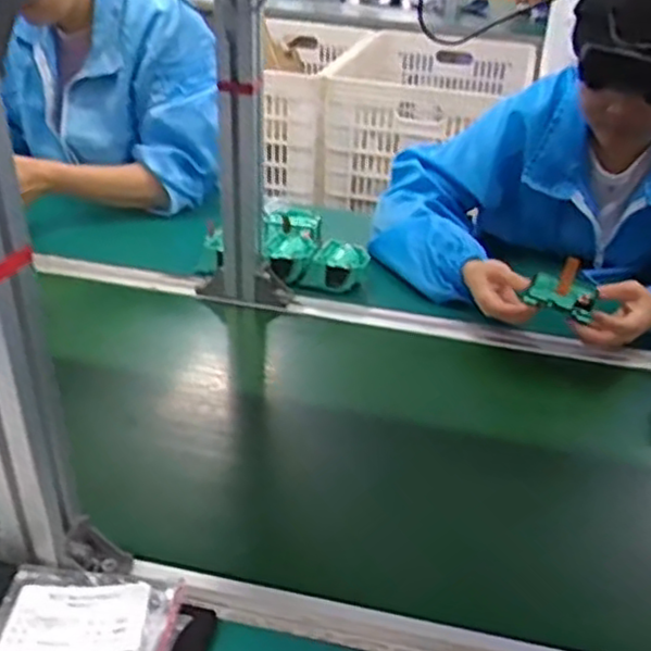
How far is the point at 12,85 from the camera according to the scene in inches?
46.14

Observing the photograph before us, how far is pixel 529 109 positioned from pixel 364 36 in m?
1.167

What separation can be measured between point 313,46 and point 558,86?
139.6 centimetres

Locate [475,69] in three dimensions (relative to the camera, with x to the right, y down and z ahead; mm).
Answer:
(431, -734, 2148)

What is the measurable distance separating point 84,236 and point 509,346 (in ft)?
2.226

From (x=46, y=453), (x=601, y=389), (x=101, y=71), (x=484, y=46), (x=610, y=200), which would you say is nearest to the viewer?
(x=46, y=453)

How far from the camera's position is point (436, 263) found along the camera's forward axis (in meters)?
0.930

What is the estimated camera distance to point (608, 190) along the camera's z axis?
95.5 cm

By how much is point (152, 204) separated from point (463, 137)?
46.4 centimetres

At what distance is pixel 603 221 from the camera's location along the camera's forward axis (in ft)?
3.215

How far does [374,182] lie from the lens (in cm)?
172.7

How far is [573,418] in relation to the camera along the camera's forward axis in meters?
0.749

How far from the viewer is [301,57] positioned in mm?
2275

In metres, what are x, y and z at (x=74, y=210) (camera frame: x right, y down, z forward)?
(-0.377, -0.173, 1.147)

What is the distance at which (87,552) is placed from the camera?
56.3 centimetres

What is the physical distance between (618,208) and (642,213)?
0.031 m

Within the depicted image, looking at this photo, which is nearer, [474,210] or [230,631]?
[230,631]

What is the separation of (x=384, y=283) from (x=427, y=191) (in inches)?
5.42

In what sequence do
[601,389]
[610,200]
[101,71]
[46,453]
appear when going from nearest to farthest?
[46,453]
[601,389]
[610,200]
[101,71]

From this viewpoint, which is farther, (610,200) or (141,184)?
(141,184)

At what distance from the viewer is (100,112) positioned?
3.651ft

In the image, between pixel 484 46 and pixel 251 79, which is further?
pixel 484 46

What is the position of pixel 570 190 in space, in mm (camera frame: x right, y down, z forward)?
(319, -175, 964)
